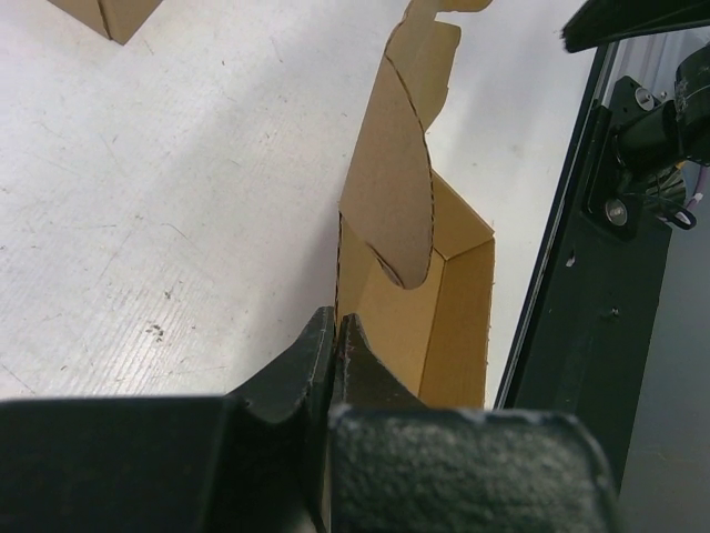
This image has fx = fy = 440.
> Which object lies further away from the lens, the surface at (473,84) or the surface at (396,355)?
the surface at (473,84)
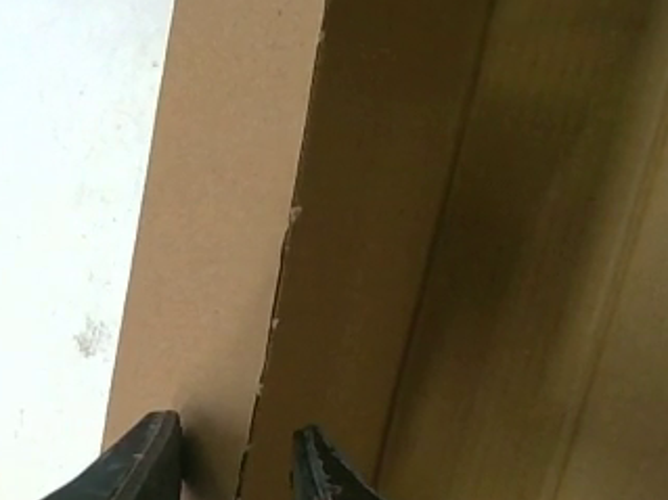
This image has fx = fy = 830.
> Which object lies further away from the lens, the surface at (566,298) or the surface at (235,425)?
the surface at (566,298)
